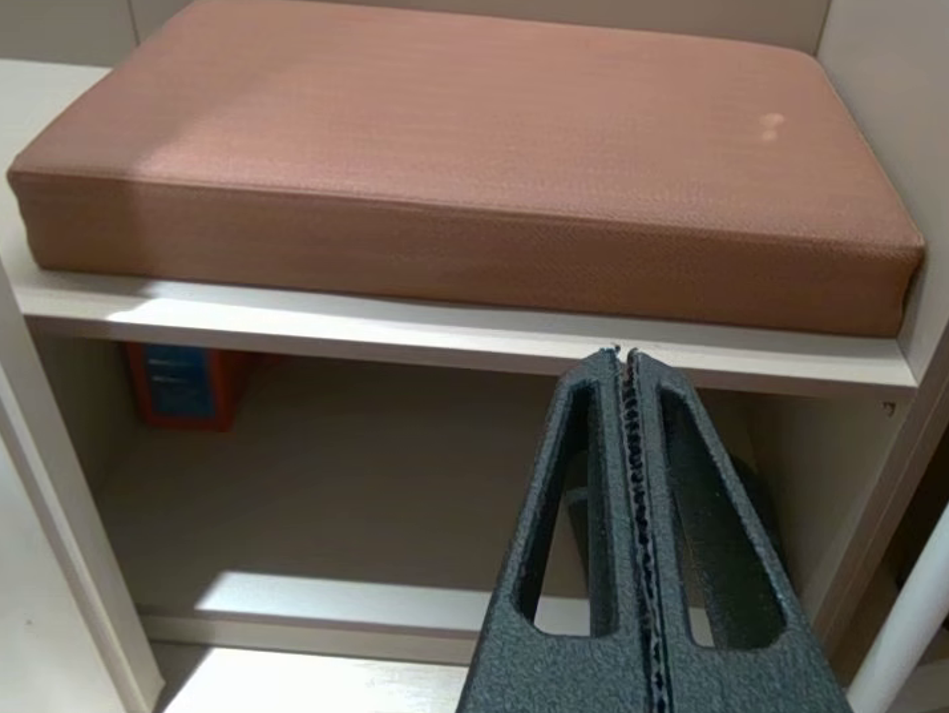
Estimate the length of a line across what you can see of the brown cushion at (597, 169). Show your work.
Actual size ≈ 67.4 cm
Opposite edges: (49, 125), (894, 194)
Apparent size = √((894 − 49)² + (194 − 125)²) = 848 px
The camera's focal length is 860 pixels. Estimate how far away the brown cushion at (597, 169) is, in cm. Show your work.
Distance from the camera = focal length × actual size ÷ apparent size = 860 × 67.4 ÷ 848 = 68.4 cm
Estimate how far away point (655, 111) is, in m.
0.767
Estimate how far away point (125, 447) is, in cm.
103.1
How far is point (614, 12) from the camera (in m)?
0.947
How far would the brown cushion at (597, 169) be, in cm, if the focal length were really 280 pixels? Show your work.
Distance from the camera = focal length × actual size ÷ apparent size = 280 × 67.4 ÷ 848 = 22.3 cm
